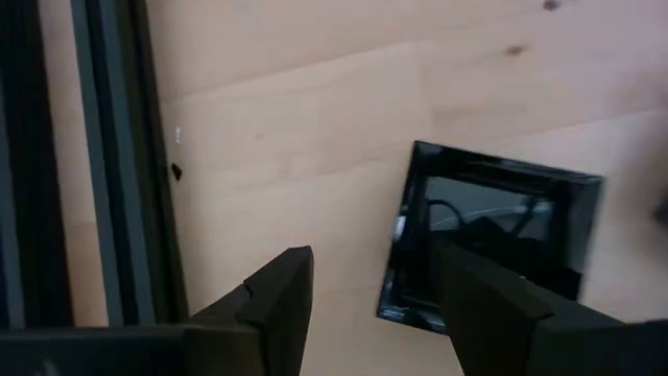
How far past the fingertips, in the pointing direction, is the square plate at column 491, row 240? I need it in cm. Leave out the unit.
1.5
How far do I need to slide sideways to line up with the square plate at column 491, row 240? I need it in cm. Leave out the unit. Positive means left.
-4.7
